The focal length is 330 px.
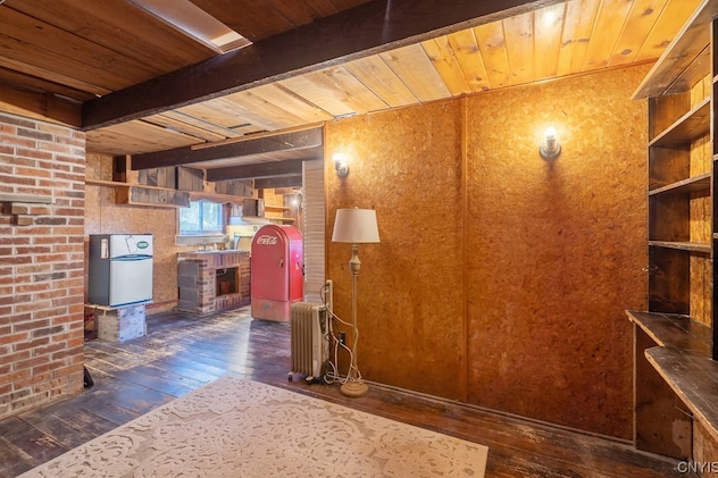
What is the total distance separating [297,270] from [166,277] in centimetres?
233

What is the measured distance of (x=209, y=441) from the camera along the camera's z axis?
83.7 inches

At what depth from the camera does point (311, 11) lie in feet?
5.22

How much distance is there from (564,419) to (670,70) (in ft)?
7.16

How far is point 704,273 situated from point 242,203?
6850 mm

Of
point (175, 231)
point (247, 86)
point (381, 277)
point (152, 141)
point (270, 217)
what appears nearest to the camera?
point (247, 86)

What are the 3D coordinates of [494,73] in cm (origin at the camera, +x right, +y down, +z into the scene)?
(90, -109, 218)

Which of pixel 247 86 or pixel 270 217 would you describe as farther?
pixel 270 217

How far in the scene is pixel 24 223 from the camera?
96.3 inches

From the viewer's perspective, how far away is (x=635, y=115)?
6.76 feet

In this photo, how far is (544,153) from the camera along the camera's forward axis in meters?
2.26

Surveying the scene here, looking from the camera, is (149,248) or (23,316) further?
(149,248)

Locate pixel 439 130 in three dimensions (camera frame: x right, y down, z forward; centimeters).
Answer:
(64, -87, 263)

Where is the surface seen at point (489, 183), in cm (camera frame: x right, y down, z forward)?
(97, -42, 247)

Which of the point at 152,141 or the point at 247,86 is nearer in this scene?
the point at 247,86

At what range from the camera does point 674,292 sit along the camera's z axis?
1.96 m

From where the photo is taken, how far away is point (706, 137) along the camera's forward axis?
174 cm

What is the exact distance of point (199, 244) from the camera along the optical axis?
620 cm

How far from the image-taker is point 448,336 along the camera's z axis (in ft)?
8.60

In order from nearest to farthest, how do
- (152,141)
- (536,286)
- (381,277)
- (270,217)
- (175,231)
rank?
(536,286)
(381,277)
(152,141)
(175,231)
(270,217)

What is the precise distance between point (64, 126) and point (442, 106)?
3032 mm

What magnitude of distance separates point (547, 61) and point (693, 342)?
66.8 inches

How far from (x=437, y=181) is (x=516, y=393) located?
5.54 ft
